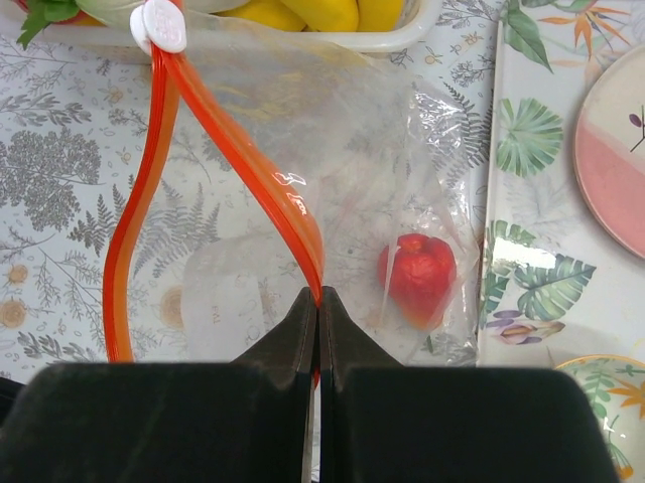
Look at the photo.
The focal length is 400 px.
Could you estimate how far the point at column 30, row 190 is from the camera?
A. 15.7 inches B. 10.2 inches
A
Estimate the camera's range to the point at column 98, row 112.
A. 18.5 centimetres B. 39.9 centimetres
B
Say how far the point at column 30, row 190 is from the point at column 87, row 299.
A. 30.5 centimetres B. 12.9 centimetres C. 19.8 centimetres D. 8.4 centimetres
B
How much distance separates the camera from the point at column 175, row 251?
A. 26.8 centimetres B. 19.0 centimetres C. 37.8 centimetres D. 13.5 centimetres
C
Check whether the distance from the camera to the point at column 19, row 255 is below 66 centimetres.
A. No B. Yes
B
